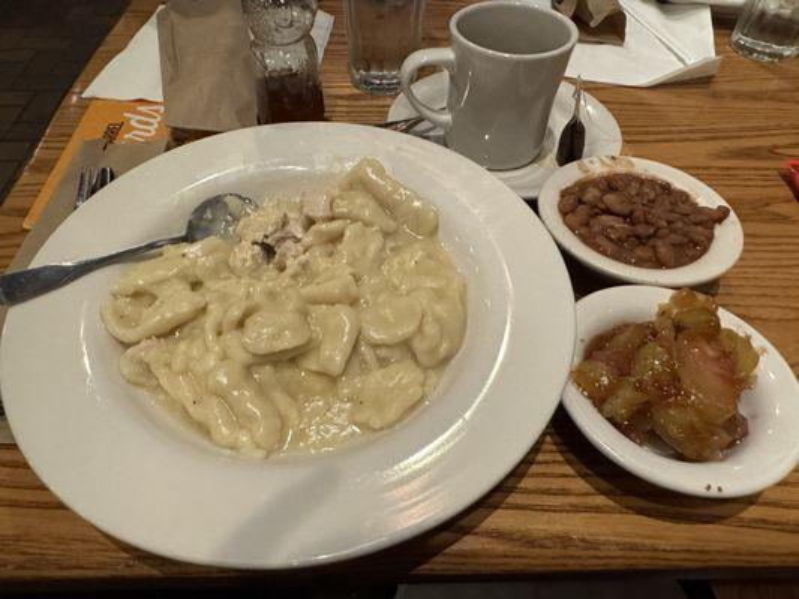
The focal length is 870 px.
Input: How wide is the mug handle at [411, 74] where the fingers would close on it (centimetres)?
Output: Around 3.2 cm
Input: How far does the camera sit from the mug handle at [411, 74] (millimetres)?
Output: Around 549 mm
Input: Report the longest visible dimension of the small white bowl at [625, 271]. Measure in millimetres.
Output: Around 119 mm
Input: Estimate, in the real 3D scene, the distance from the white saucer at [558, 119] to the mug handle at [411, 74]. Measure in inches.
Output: Around 4.5 in
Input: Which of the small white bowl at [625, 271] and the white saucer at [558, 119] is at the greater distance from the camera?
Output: The white saucer
